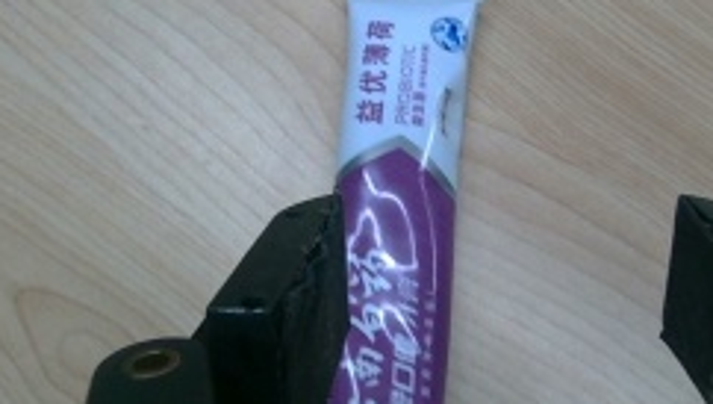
Q1. Does the glossy purple-white toothpaste tube @ (399, 275) fall at a range of less than 30 cm from the camera?
A1. Yes.

Q2. What is the depth value of the spot at (83, 231) (centimeters)? No need to be exact.
A2. 20 cm, roughly.

Q3. I'd like the distance from the camera to the spot at (192, 131). I need it in centimeters. No need to be exact.
A3. Around 21 cm.

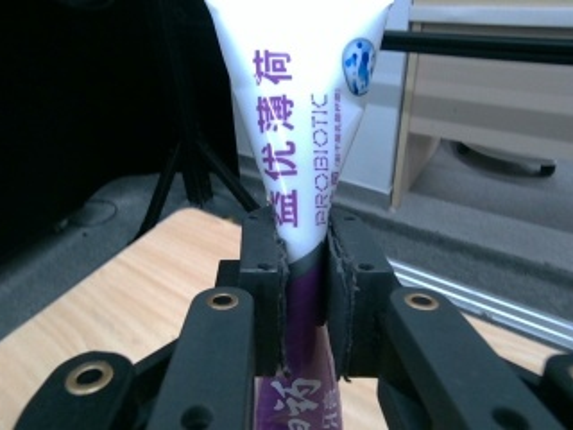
Q4. Does the spot at (453, 25) fall at a range of less than 50 cm from the camera?
A4. No.

Q5. What is the depth value of the spot at (194, 58) (centimeters)? No need to be exact.
A5. 132 cm, roughly.

Q6. I'd like the distance from the camera to the spot at (353, 153). I need it in centimeters. No need to be exact.
A6. Around 146 cm.

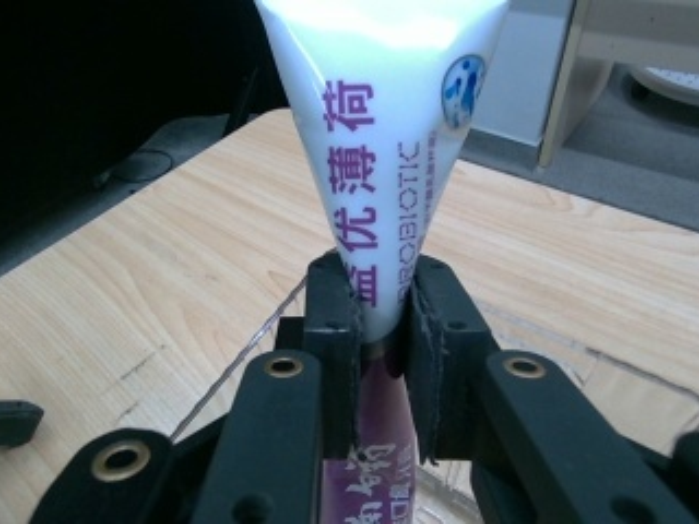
Q7. Does the spot at (416, 289) fall at a range of less than 4 cm from the camera?
A7. No.

Q8. What is the depth value of the white tube @ (385, 164) (centimeters)? No need to be exact.
A8. 8 cm, roughly.

Q9. I'd like the distance from the camera to the spot at (606, 127). I need it in centimeters. No need to be exact.
A9. Around 149 cm.

